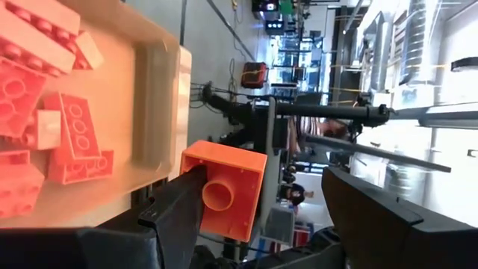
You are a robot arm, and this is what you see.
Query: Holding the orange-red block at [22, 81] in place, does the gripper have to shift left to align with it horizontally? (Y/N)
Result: Y
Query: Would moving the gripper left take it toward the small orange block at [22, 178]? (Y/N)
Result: Y
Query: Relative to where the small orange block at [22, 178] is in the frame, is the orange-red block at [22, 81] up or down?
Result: up
